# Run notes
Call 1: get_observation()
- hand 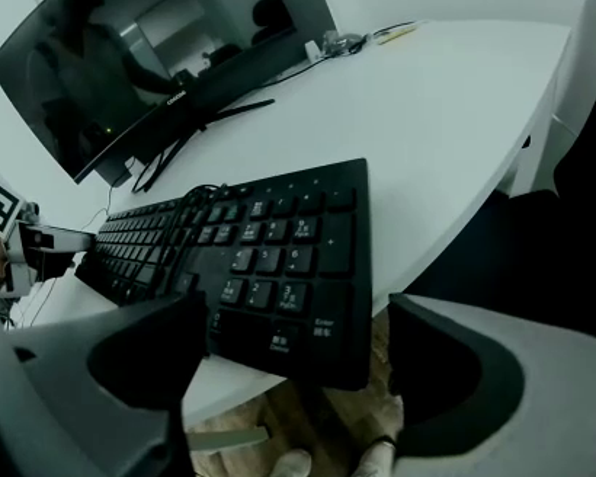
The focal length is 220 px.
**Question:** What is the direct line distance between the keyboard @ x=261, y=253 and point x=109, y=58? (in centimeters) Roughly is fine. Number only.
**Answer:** 49

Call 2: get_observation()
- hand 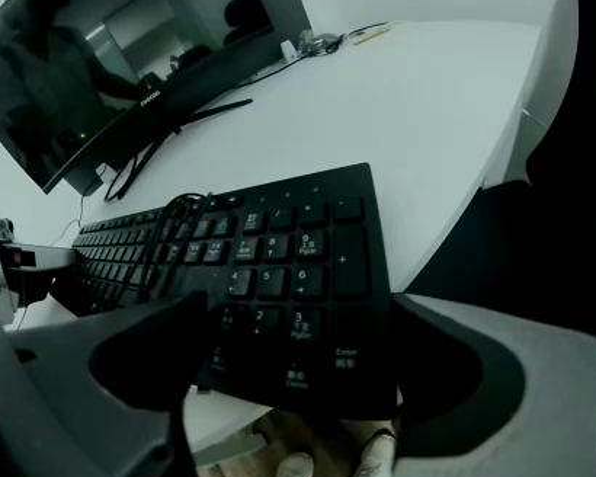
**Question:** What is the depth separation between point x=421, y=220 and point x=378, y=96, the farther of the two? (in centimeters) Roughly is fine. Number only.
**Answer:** 9

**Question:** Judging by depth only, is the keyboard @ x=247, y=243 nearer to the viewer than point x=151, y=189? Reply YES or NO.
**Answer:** YES

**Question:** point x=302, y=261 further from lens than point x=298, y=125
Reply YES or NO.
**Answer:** NO

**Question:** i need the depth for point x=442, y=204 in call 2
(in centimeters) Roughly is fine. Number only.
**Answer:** 13

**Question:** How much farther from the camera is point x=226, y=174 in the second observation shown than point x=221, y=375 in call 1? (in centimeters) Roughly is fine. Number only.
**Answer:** 12

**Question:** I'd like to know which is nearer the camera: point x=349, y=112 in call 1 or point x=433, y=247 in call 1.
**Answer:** point x=433, y=247 in call 1

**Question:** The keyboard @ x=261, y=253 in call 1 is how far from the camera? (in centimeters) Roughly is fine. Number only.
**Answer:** 13

